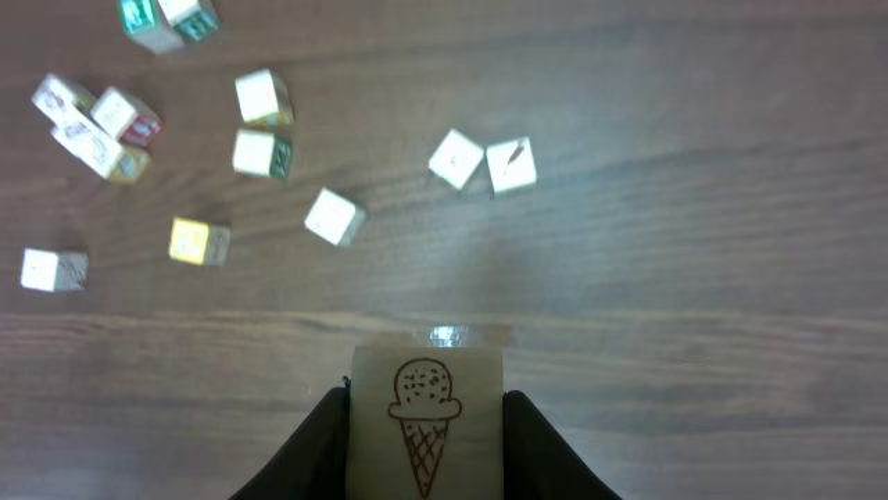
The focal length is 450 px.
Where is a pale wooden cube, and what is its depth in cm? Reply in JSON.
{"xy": [53, 270], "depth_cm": 36.2}
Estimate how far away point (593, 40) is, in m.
0.339
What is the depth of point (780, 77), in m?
0.321
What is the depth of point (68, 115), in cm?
36.4
